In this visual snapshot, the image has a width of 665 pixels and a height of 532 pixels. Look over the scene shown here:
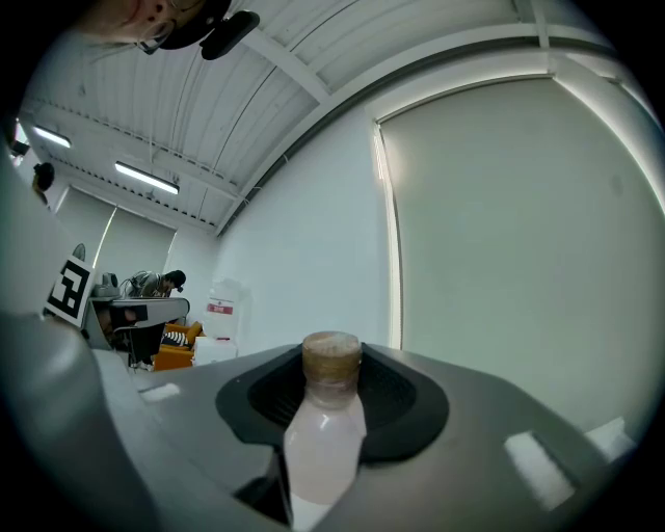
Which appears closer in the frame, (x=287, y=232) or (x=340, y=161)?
(x=340, y=161)

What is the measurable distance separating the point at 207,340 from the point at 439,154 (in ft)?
6.208

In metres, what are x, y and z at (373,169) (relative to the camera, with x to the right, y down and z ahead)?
(0.180, -0.427, 0.628)

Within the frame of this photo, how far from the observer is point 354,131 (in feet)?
2.718

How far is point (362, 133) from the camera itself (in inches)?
30.19

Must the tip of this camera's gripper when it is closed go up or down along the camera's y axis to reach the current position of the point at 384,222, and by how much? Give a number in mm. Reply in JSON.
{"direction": "up", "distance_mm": 225}

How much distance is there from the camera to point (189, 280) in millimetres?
2807

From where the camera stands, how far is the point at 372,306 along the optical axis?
45.1cm

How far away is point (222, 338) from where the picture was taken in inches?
38.86

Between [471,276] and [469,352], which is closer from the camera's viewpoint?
[469,352]

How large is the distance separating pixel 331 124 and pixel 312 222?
1.106 m

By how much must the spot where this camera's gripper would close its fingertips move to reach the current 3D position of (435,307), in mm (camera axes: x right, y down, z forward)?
(367, 94, 377)

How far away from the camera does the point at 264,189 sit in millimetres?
1838

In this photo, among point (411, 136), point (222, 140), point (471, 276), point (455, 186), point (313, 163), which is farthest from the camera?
point (222, 140)

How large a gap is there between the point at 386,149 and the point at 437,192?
1.764 feet

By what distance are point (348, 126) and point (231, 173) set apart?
1.923 m

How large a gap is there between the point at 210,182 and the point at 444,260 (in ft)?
9.489

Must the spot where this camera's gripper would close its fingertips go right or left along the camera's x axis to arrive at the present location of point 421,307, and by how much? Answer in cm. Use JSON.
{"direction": "right", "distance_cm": 32.6}

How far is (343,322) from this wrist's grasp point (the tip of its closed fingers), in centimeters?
41.8

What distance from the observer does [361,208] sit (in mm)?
595

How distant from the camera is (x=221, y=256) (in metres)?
2.581

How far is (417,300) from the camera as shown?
0.533 m

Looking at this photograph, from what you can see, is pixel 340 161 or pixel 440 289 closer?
pixel 440 289

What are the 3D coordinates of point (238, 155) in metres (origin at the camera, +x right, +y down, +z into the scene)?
(-1.236, -1.433, 1.611)

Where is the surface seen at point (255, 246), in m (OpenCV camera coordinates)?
(-0.709, -0.166, 1.328)

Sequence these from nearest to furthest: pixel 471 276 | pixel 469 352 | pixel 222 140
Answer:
1. pixel 469 352
2. pixel 471 276
3. pixel 222 140

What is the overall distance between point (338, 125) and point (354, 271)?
1274 millimetres
